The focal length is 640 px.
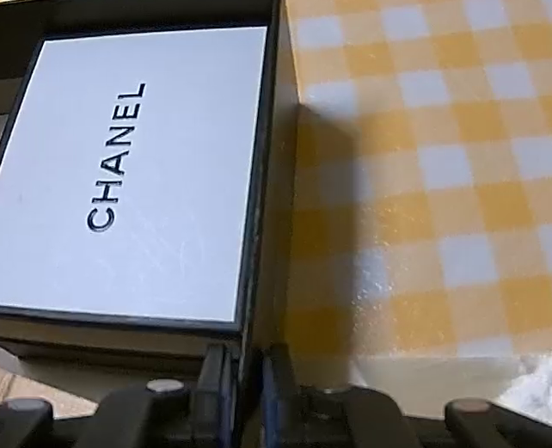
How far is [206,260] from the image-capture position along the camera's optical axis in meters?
0.176

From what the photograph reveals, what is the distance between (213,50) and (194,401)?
14.3 cm

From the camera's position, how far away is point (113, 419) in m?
0.084

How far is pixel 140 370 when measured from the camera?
20.6 centimetres

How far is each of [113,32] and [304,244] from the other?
10.5 centimetres

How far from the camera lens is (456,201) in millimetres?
231

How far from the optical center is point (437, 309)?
0.213m

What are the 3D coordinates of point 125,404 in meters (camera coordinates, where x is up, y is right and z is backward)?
(-0.026, -0.022, -0.089)

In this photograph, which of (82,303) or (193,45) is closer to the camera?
(82,303)

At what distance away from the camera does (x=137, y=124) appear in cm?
20.2

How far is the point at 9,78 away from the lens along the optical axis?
0.254 m

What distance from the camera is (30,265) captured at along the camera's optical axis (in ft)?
0.599

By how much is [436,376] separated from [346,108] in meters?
0.115

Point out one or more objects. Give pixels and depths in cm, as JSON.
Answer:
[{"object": "CHANEL box", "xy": [127, 173], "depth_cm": 19.3}]

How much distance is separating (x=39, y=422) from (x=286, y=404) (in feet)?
0.126

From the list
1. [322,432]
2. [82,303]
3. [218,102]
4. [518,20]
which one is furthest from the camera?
[518,20]

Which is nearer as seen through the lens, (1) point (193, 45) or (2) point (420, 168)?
(1) point (193, 45)

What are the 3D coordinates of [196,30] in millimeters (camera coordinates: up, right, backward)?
(68, -28, -218)
